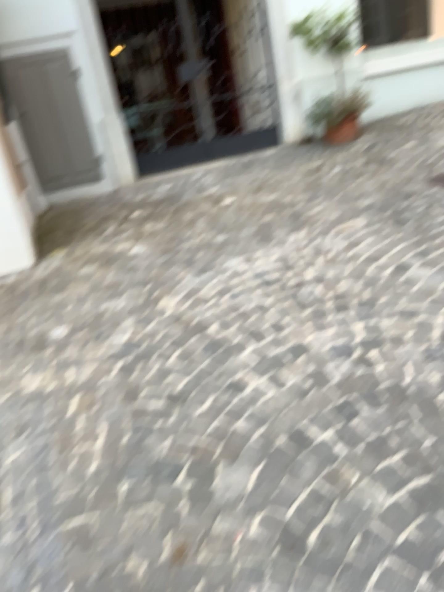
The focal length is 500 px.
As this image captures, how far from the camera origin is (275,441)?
5.90 feet

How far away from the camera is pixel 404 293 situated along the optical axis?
2.47 meters

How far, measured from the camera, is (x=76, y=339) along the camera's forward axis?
8.52ft

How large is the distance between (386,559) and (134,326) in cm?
166

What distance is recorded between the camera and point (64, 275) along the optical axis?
339cm

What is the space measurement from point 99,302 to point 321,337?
1.34 m

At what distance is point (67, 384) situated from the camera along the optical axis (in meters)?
2.27

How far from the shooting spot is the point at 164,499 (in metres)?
1.64

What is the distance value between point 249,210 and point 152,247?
0.91 metres

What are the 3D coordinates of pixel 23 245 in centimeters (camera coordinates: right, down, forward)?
(-145, -33, 366)

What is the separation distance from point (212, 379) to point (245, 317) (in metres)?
0.49

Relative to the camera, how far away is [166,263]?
330 centimetres

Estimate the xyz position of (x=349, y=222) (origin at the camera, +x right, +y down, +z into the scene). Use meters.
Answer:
(0.89, -0.47, 3.45)

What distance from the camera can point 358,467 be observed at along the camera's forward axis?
1.62 m

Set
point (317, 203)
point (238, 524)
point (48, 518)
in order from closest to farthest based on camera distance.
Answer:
point (238, 524) < point (48, 518) < point (317, 203)

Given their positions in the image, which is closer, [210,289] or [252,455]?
[252,455]

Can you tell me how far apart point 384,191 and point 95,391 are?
275 cm

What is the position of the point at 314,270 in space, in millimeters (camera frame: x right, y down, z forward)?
(540, -110, 2879)

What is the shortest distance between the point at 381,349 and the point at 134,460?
1.11 meters

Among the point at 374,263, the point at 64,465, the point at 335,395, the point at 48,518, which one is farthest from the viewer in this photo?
the point at 374,263

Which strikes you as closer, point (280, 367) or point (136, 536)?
point (136, 536)

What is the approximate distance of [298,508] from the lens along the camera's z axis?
5.02 feet

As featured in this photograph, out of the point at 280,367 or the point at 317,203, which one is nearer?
the point at 280,367
